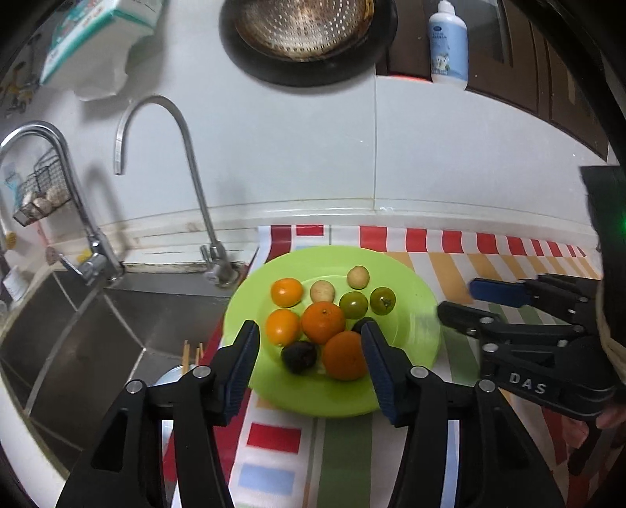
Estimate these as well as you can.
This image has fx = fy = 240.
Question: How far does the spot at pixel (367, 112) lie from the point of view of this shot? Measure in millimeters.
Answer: 265 millimeters

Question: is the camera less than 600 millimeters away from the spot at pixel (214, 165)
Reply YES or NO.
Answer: YES

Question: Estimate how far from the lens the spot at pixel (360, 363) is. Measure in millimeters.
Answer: 173 millimeters

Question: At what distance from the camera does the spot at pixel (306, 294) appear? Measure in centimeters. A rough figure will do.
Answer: 27 centimeters

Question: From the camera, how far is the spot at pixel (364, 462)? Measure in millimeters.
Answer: 130 millimeters

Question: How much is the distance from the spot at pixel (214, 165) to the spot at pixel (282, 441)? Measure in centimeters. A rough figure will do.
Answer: 36 centimeters

